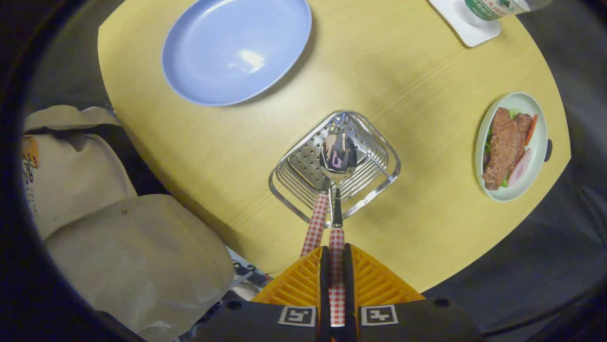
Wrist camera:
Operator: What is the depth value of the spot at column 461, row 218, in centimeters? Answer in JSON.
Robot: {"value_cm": 29.3}
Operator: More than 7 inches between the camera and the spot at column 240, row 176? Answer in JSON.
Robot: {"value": true}
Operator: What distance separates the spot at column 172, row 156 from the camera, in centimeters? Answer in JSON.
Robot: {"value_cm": 30.2}
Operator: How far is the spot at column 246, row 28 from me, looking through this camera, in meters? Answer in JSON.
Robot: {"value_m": 0.214}
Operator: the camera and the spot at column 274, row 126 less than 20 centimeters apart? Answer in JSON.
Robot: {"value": false}
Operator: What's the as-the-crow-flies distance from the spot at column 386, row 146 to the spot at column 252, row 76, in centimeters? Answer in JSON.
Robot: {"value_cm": 20.1}
